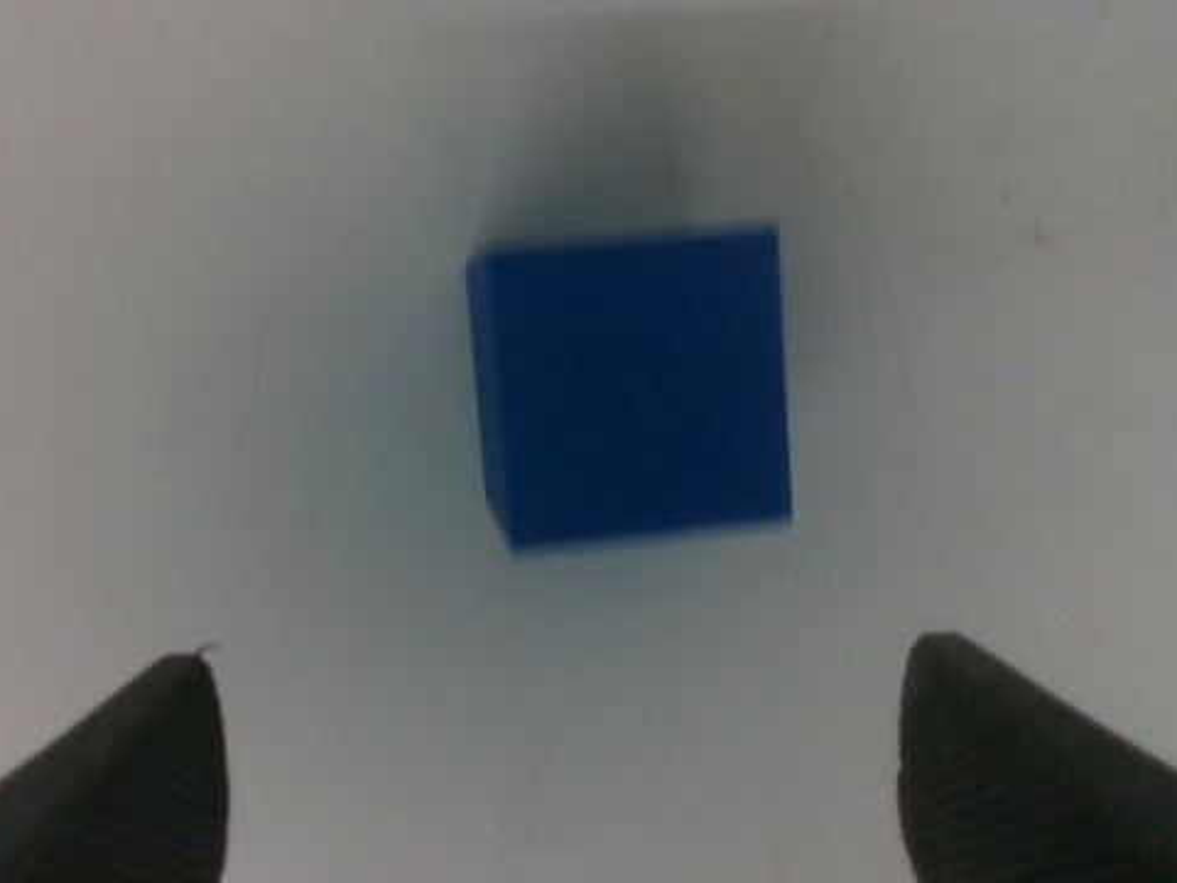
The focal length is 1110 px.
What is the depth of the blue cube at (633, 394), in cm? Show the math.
Physical span: about 5.0 cm
Opposite edges: (621, 238), (644, 537)
Span in pixels = sqrt((644 - 621)^2 + (537 - 238)^2) = 300 px
Depth = focal length * physical span / span in pixels = 1110 * 5.0 / 300 = 18.5 cm
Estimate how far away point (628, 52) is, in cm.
22.9
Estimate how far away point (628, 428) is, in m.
0.186
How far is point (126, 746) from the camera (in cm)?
9.5
